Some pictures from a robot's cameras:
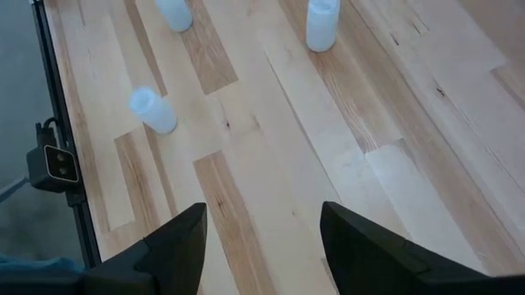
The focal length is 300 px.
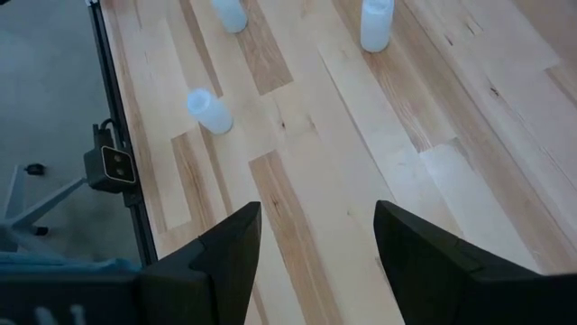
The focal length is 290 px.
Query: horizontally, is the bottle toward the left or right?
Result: right
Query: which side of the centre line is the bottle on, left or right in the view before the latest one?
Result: left
